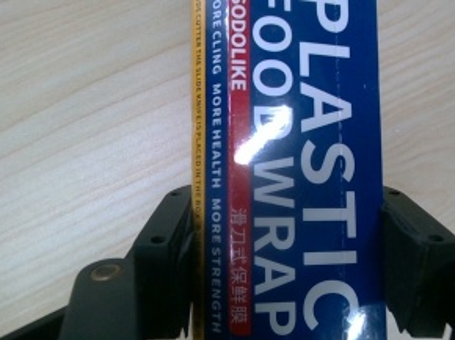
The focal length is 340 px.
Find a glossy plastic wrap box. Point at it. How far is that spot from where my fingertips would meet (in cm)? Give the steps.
Where the fingertips would meet: pixel (278, 210), depth ≈ 11.4 cm
Glossy plastic wrap box: pixel (289, 309), depth ≈ 8.0 cm
Forward = object depth - fingertip depth = 8.0 - 11.4 = -3.4 cm
Right of the fingertips ≈ 0.0 cm
Down from the fingertips ≈ 2.1 cm
Straight-line distance = √(forward² + right² + down²) = √((-3.4)² + 0.0² + 2.1²) = 4.0 cm
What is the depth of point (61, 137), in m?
0.168
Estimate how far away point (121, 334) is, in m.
0.051
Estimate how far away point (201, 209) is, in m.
0.085
